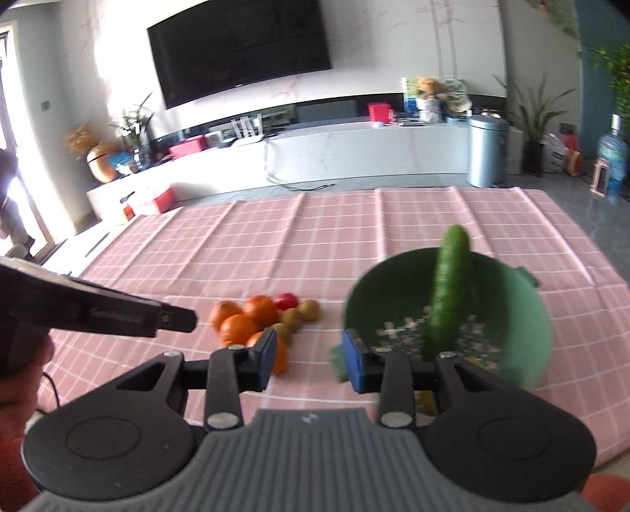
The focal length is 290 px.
The camera depth at point (267, 236) is 0.55 m.
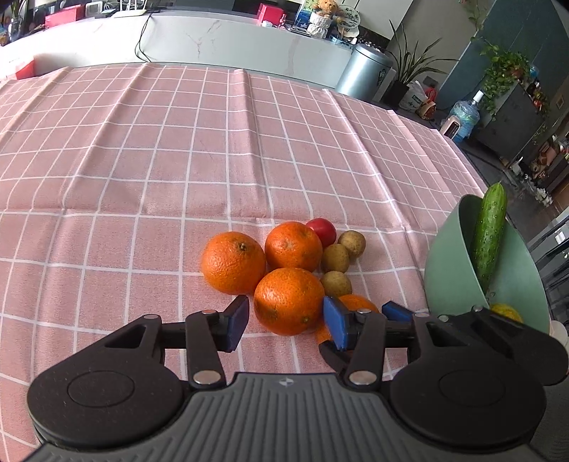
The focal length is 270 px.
The camera depth at point (287, 174) is 0.28 m.
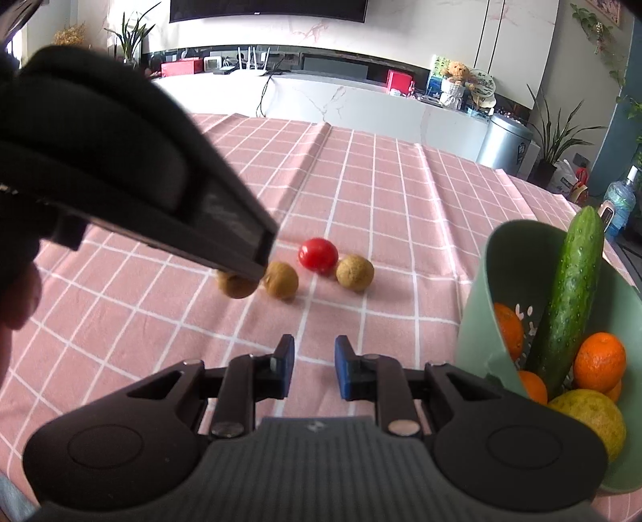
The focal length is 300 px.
The camera depth at point (297, 351) is 0.18 m.
